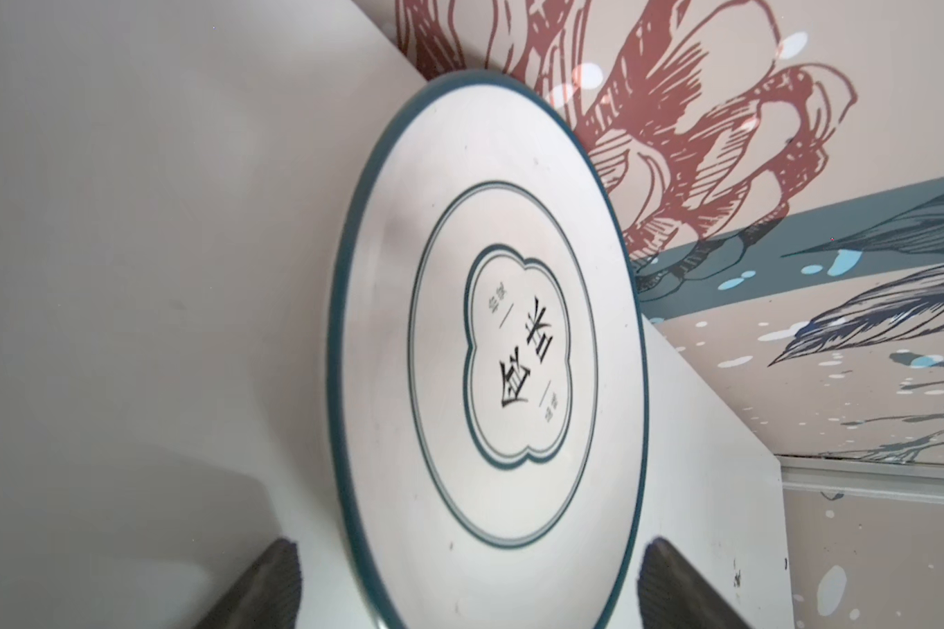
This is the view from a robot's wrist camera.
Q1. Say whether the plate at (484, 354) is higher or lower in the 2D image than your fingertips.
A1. higher

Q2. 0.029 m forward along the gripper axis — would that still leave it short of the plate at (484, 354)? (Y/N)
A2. Y

